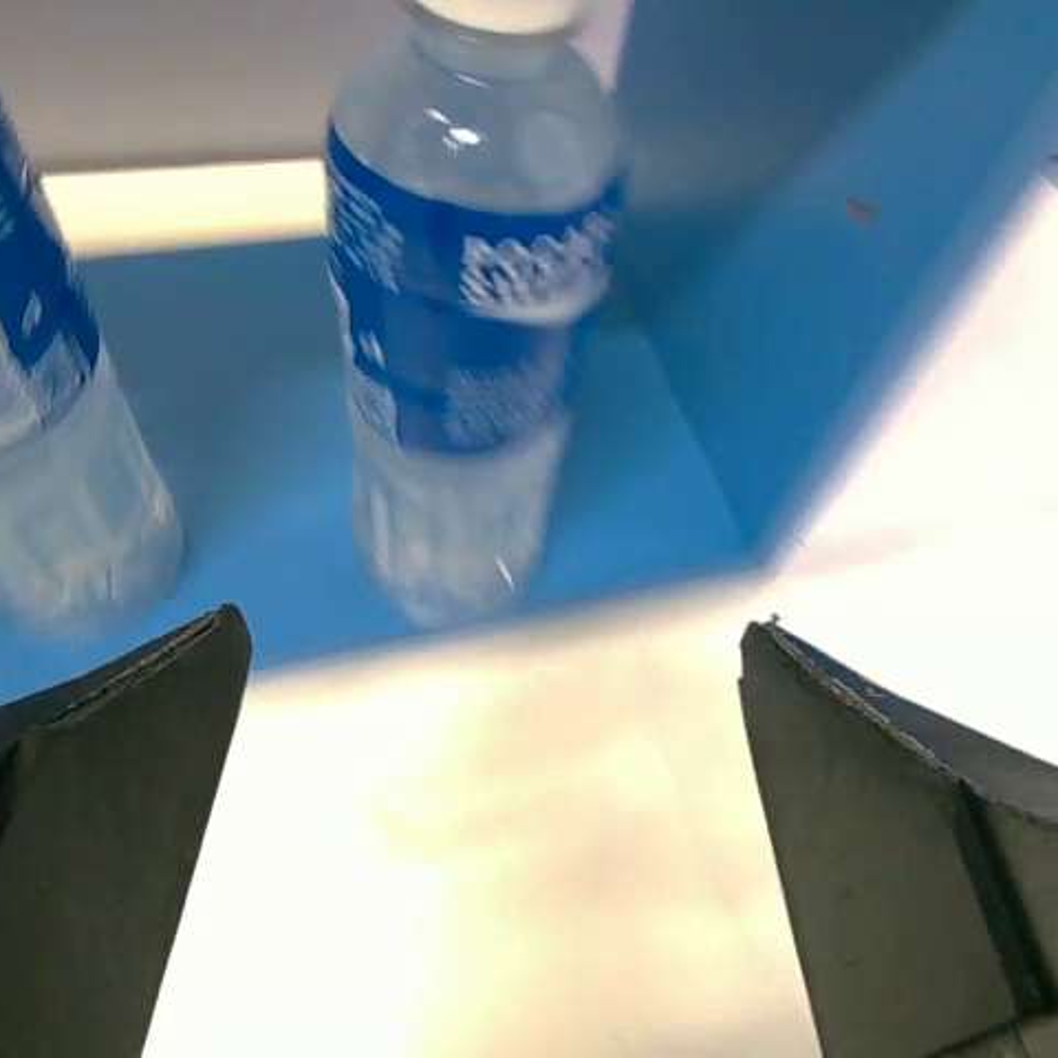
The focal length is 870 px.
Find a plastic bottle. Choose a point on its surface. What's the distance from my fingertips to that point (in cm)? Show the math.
Where the fingertips would meet: pixel (491, 637), depth ≈ 14.9 cm
Plastic bottle: pixel (472, 137), depth ≈ 14.0 cm
Forward = object depth - fingertip depth = 14.0 - 14.9 = -0.9 cm
Right of the fingertips ≈ -0.3 cm
Down from the fingertips ≈ -8.2 cm
Straight-line distance = sqrt(forward^2 + right^2 + down^2) = sqrt((-0.9)^2 + (-0.3)^2 + (-8.2)^2) = 8.3 cm
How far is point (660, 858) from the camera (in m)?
0.260
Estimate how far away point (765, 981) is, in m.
0.245
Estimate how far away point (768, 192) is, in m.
0.264
